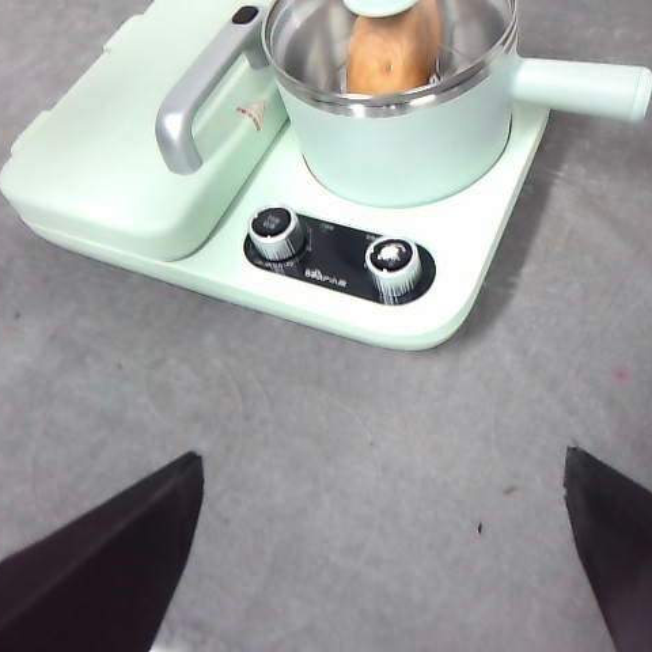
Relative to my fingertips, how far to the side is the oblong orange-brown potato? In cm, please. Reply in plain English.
To be in line with the oblong orange-brown potato, the fingertips should slide 0.3 centimeters right.
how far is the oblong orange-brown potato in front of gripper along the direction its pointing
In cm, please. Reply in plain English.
The forward offset of the oblong orange-brown potato from the gripper's fingertips along the approach axis is 31.1 centimeters.
